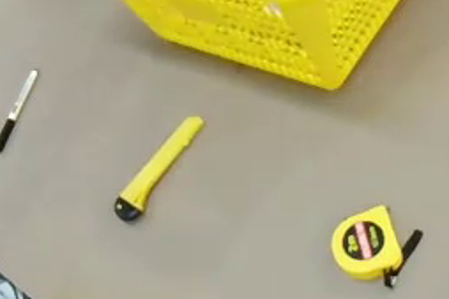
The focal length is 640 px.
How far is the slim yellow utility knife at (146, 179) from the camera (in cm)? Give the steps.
Real size: about 14.5 cm
Opposite edges: (120, 218), (191, 116)
Apparent size = sqrt((191 - 120)^2 + (218 - 116)^2) = 124 px
Depth = focal length * real size / apparent size = 640 * 14.5 / 124 = 74.8 cm
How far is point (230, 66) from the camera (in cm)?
78.6
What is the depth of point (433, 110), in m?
0.63
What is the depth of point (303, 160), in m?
0.68
